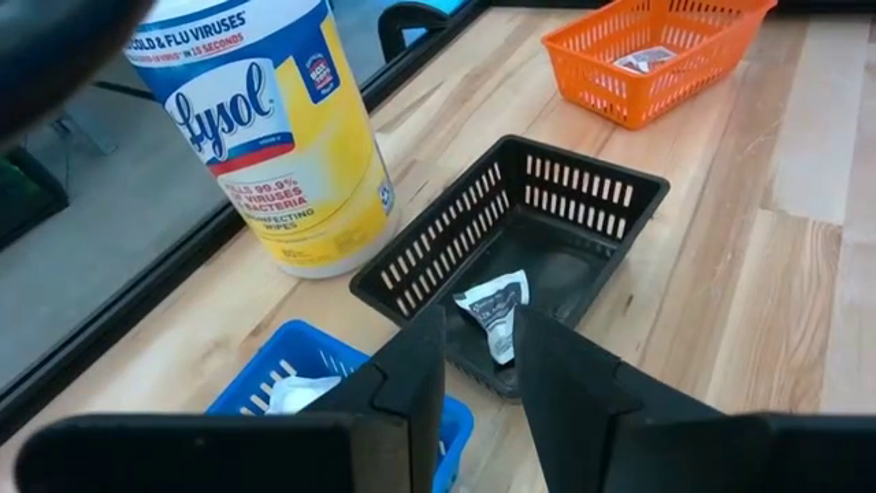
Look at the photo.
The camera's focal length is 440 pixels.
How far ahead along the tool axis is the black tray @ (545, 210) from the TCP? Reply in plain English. The approach depth from the fingertips to the black tray is about 0.21 meters.
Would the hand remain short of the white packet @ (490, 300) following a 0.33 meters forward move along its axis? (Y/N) N.
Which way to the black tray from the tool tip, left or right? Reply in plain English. To grasp the black tray, the jaws have to slide right.
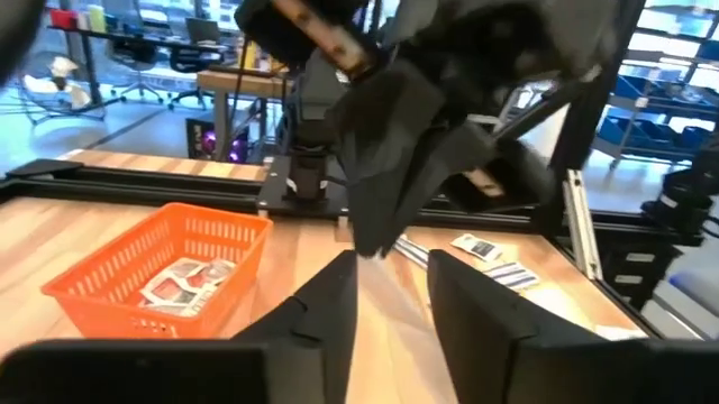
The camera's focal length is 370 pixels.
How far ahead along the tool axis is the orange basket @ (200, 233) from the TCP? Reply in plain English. The approach depth from the fingertips to the orange basket is about 0.26 meters.
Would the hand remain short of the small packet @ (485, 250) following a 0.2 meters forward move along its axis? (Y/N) Y.
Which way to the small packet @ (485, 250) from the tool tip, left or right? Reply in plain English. To grasp the small packet @ (485, 250), the jaws have to slide right.
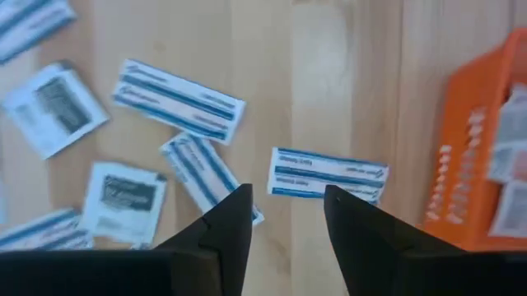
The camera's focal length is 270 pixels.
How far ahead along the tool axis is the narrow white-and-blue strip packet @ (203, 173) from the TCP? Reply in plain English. The approach depth from the fingertips to the narrow white-and-blue strip packet @ (203, 173) is about 0.08 meters.
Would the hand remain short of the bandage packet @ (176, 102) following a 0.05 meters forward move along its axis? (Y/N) Y.
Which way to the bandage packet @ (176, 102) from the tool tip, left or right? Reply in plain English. To grasp the bandage packet @ (176, 102), the jaws have to slide left.
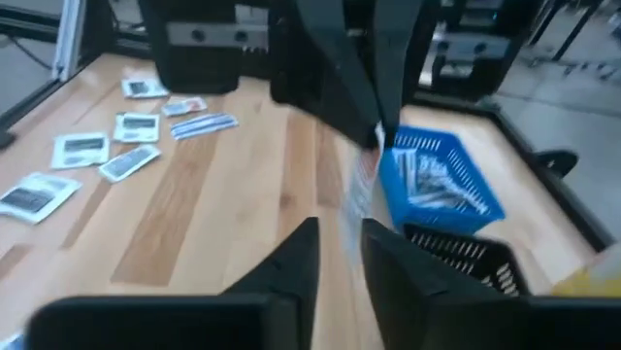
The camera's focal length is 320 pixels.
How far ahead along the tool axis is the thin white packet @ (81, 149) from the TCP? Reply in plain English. The approach depth from the fingertips to the thin white packet @ (81, 149) is about 0.25 meters.
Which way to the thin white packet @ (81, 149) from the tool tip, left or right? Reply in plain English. To grasp the thin white packet @ (81, 149), the jaws have to slide left.
